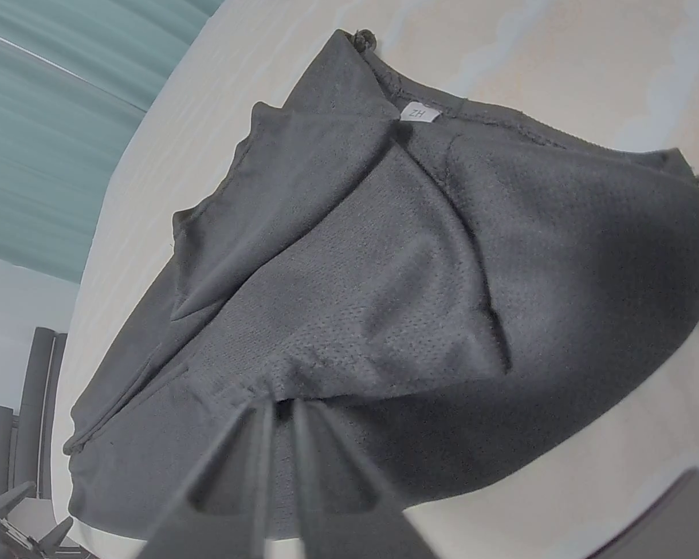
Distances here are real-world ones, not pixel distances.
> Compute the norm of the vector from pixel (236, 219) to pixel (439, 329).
Around 146 mm, point to point.
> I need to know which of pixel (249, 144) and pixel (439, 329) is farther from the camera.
Pixel (249, 144) is the more distant one.
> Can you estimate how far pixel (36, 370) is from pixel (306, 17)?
2477 mm
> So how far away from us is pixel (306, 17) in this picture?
228 mm from the camera.
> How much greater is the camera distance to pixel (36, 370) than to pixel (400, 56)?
Just about 1138 mm.
